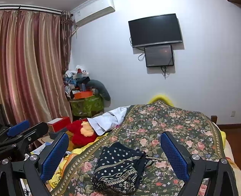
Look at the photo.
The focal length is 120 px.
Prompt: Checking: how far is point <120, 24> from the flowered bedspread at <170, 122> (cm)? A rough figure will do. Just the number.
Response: 166

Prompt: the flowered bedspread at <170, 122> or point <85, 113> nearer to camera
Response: flowered bedspread at <170, 122>

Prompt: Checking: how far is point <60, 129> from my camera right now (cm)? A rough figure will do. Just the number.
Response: 117

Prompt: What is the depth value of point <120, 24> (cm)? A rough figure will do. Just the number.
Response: 165

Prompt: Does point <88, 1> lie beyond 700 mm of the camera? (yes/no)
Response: yes

